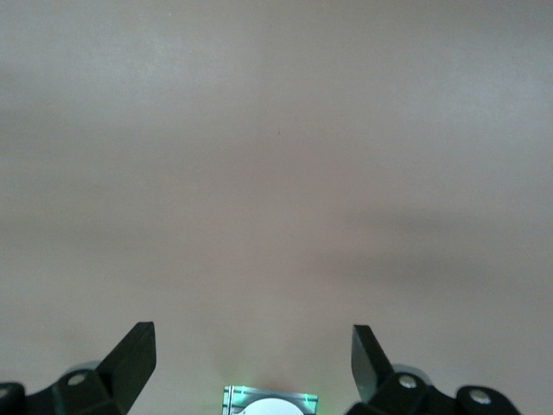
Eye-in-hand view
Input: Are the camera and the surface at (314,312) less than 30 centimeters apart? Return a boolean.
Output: False
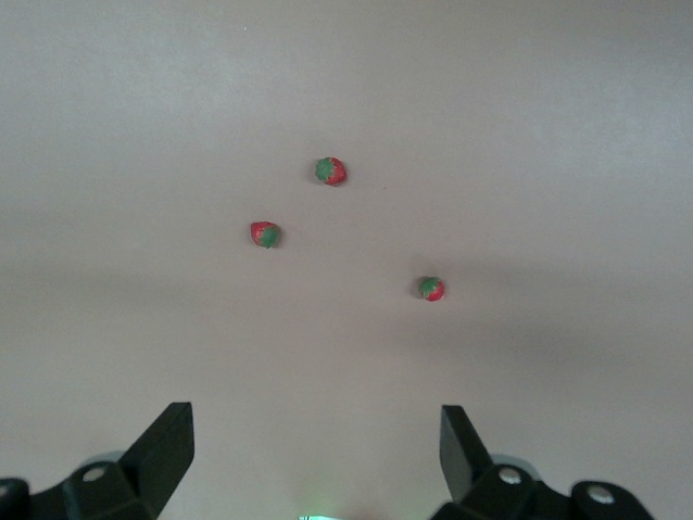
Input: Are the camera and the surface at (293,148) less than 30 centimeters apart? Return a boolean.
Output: False
